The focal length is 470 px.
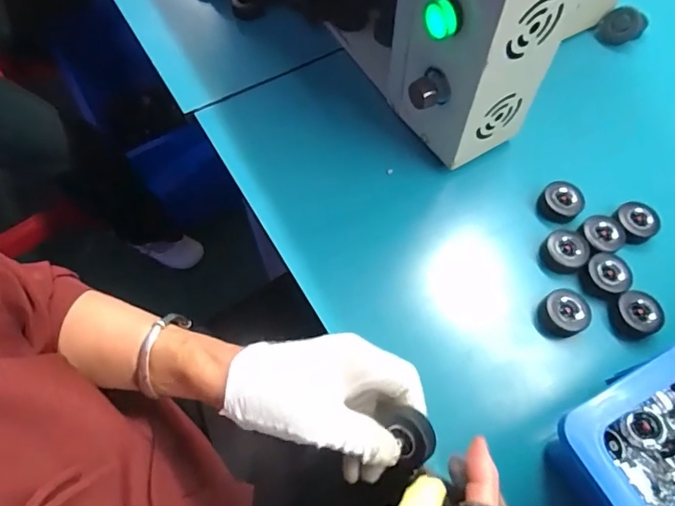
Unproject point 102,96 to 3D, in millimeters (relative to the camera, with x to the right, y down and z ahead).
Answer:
(-634, -423, 1261)

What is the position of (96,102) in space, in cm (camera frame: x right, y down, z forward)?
(-65.6, -40.8, 127.0)

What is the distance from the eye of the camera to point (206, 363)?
313mm

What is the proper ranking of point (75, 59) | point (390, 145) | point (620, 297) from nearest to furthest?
point (620, 297), point (390, 145), point (75, 59)

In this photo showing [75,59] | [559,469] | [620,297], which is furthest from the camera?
[75,59]

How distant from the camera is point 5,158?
781 mm

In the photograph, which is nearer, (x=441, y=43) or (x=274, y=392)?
(x=274, y=392)

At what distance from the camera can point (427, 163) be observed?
0.472 metres

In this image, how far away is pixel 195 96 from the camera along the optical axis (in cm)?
48.5

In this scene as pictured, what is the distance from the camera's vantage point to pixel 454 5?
339 mm

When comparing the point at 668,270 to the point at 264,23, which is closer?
the point at 668,270

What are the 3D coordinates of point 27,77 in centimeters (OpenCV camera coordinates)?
(-57.6, -32.7, 86.8)

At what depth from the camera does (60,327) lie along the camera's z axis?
35.9 centimetres

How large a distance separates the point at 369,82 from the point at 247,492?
41.9 cm

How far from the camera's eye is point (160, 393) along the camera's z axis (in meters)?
0.345

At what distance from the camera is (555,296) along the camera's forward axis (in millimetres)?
392

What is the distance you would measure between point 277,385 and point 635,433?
0.761 ft

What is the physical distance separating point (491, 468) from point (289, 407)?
4.91 inches

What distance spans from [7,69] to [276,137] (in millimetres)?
686

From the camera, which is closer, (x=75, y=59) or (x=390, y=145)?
(x=390, y=145)

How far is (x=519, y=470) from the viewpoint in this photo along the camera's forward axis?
376 mm

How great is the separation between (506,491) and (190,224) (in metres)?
0.815

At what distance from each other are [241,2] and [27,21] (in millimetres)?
860
